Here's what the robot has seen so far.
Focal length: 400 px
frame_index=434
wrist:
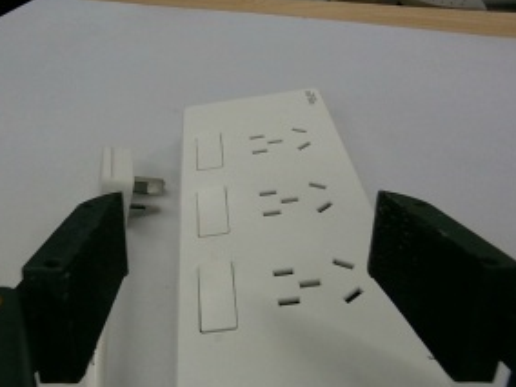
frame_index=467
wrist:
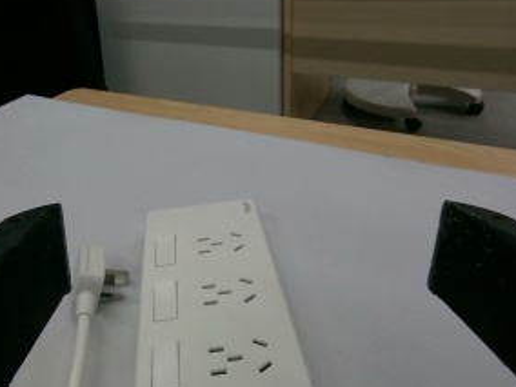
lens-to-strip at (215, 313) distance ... 22 cm
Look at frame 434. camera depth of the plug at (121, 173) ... 19 cm
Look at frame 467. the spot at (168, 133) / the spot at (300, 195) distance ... 20 cm
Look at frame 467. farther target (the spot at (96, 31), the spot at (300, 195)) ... The spot at (96, 31)
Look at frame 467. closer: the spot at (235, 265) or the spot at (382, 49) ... The spot at (235, 265)
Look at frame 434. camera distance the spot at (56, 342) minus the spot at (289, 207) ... -11 cm
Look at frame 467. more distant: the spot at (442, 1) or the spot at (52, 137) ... The spot at (442, 1)
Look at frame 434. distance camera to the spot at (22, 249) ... 20 cm
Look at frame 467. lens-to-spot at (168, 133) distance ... 47 cm
